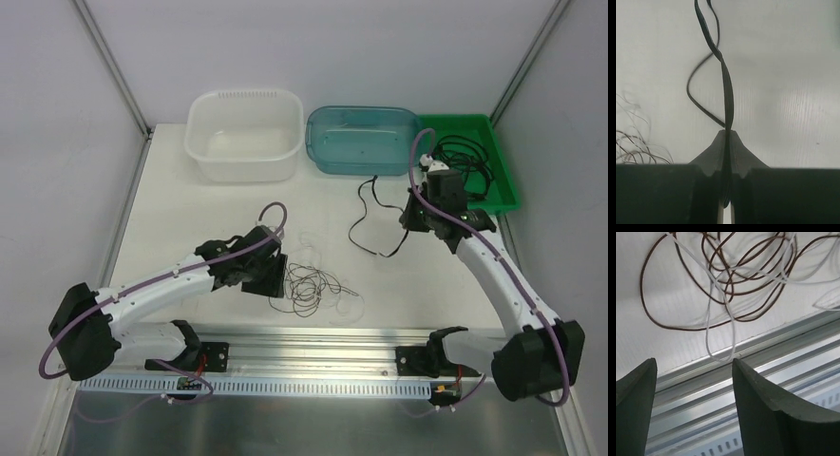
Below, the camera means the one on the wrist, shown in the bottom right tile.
Please say if the metal rail near [795, 349] is on the left or right of the tool.
right
Please estimate how far the metal rail near [795, 349] lies ahead of the gripper tips along its pointing axis. Roughly is fine.
79 mm
